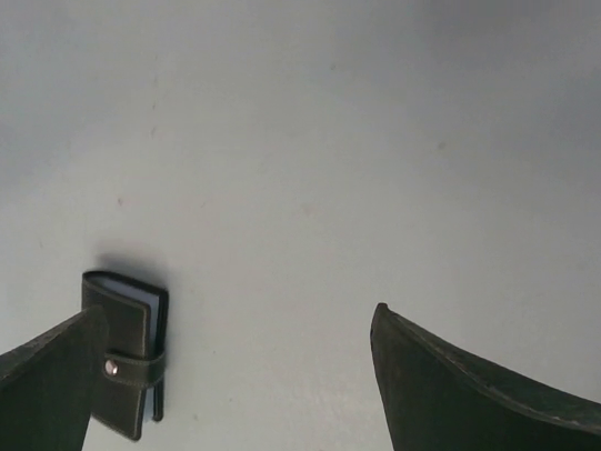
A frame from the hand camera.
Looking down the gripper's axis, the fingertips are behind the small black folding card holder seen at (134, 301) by 10 centimeters.
